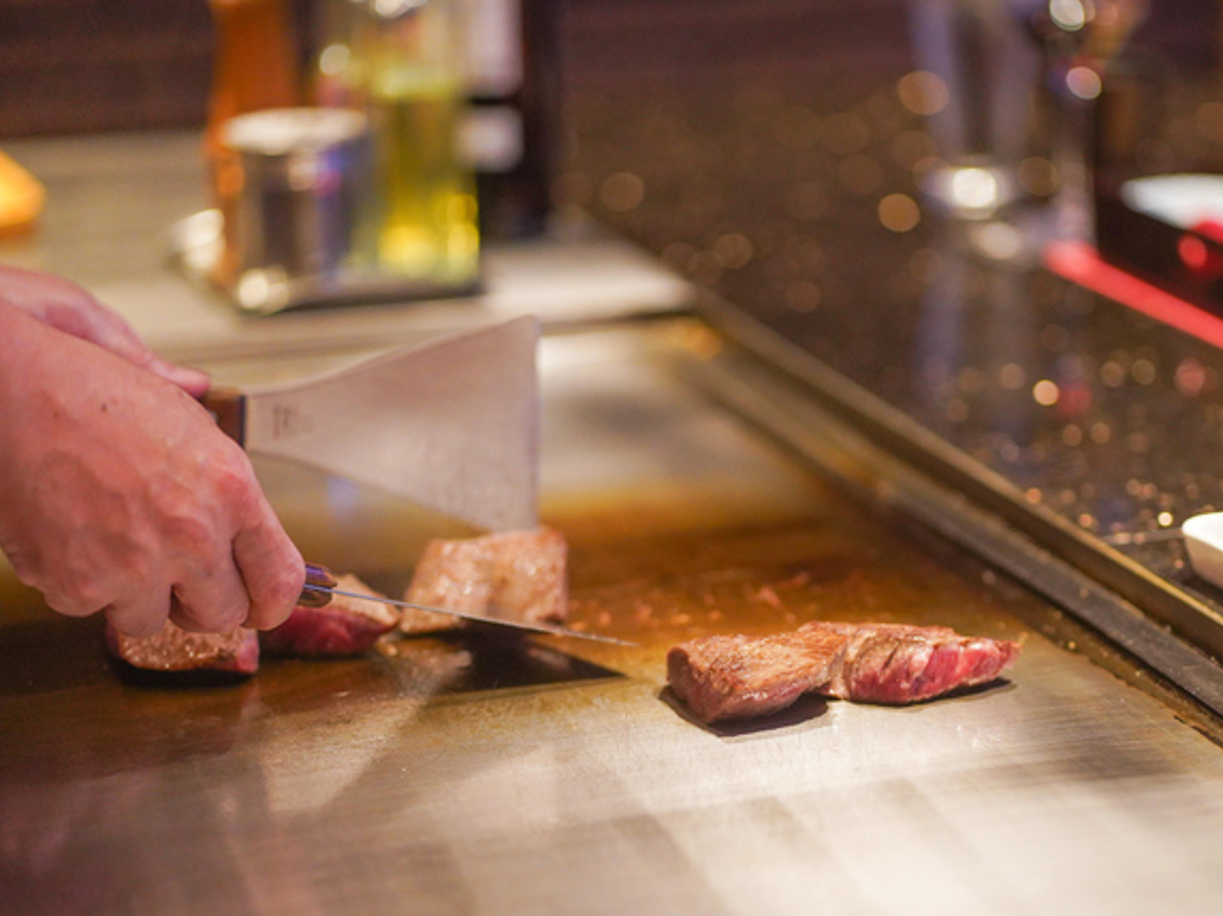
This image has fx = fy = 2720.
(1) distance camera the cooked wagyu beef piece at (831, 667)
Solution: The camera is separated from the cooked wagyu beef piece at (831, 667) by 943 millimetres.
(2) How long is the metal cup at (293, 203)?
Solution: The length of the metal cup at (293, 203) is about 108 millimetres.
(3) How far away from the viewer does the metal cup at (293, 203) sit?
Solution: The metal cup at (293, 203) has a depth from the camera of 1397 millimetres.
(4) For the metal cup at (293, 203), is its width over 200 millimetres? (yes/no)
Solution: no
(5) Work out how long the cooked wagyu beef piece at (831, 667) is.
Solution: Measured end to end, the cooked wagyu beef piece at (831, 667) is approximately 118 millimetres.
